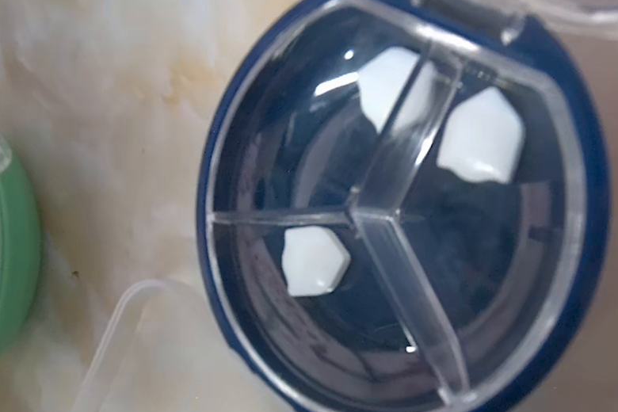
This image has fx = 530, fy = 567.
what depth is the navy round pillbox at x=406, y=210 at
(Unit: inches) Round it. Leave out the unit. 4
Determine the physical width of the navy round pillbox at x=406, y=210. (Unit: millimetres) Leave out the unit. 74
